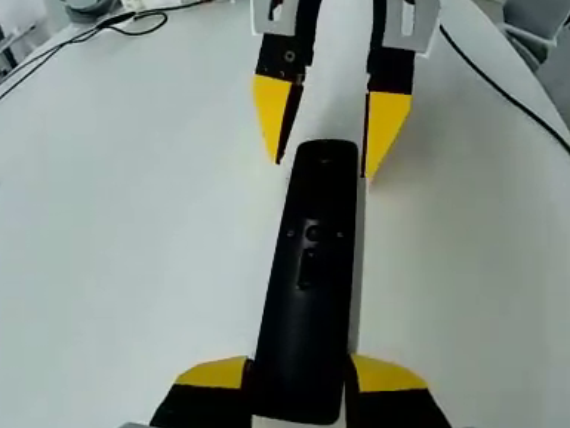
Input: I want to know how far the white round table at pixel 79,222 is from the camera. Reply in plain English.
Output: Along the camera's viewing axis, the white round table at pixel 79,222 is 0.192 m out.
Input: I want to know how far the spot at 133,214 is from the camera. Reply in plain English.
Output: Along the camera's viewing axis, the spot at 133,214 is 0.189 m out.
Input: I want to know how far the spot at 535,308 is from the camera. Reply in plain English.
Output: Along the camera's viewing axis, the spot at 535,308 is 0.122 m out.
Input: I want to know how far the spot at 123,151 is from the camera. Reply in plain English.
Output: Along the camera's viewing axis, the spot at 123,151 is 0.228 m out.
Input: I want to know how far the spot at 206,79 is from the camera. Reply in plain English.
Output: Along the camera's viewing axis, the spot at 206,79 is 0.275 m out.
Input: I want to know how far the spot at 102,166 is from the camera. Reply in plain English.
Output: Along the camera's viewing axis, the spot at 102,166 is 0.222 m out.
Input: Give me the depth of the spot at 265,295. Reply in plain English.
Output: The distance from the camera to the spot at 265,295 is 0.146 m.
